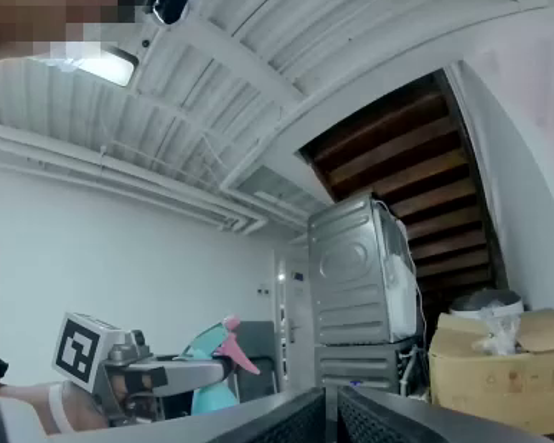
the spot at pixel <289, 367> vs the spot at pixel <182, 139> nearer: the spot at pixel <182, 139>
relative depth the spot at pixel <193, 243> wrt the spot at pixel <355, 102>: 1.05 metres
estimated depth of the spot at pixel <228, 122>: 1.92 metres
the spot at pixel <330, 278> observed depth: 1.19 metres
distance from camera to the spot at pixel <455, 263>: 1.80 metres
